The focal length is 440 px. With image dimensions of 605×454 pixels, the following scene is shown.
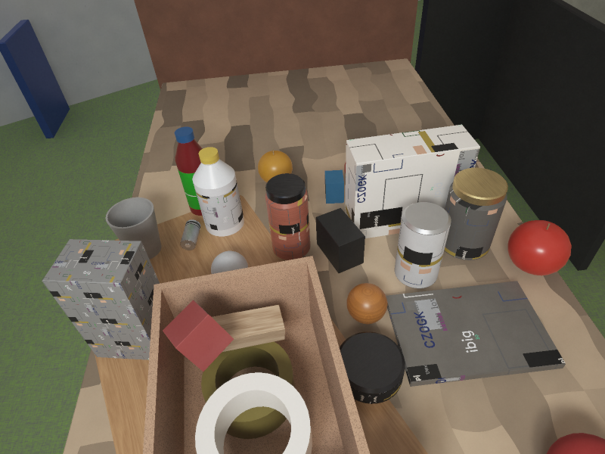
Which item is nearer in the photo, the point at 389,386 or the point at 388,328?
the point at 389,386

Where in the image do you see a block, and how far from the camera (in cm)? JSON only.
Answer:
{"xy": [197, 336], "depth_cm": 46.2}

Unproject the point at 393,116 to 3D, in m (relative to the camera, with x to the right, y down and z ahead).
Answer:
(0.215, -0.261, 1.034)

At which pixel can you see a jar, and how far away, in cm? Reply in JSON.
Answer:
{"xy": [474, 212], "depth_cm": 62.6}

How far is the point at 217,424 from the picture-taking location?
44.2cm

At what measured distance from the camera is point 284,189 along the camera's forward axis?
0.637 metres

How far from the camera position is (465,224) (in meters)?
0.647

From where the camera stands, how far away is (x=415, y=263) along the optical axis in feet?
2.050

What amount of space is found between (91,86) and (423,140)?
8.012 ft

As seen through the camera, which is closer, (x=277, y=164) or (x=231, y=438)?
(x=231, y=438)

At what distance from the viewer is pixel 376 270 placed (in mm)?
695

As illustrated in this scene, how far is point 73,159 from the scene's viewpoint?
2.127 m

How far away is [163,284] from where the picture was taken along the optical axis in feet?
1.775

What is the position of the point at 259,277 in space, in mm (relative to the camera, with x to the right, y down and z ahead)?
(-55, 64, 556)

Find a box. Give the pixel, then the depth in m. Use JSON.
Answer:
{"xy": [402, 174], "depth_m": 0.663}

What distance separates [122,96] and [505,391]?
8.585ft

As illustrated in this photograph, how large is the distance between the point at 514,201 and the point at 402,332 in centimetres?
136.1

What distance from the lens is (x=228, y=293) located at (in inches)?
22.29

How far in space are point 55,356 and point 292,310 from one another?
42.22 inches

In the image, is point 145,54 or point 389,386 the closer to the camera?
point 389,386
